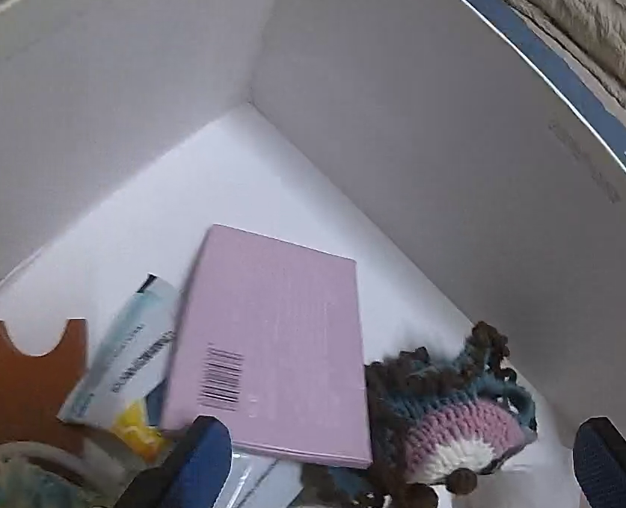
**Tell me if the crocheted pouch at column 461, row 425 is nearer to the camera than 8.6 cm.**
no

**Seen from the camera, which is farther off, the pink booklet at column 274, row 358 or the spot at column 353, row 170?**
The more distant is the spot at column 353, row 170.

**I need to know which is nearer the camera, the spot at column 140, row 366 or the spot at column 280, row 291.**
The nearer one is the spot at column 140, row 366.

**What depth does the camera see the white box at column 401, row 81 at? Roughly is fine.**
It's 15 cm away.

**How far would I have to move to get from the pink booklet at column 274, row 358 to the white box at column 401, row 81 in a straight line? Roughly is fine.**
approx 10 cm

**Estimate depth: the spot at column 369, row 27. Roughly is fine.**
I'd say 15 cm.

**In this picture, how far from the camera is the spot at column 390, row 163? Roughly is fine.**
18 cm or so.

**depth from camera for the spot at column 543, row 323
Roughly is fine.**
Its depth is about 18 cm.

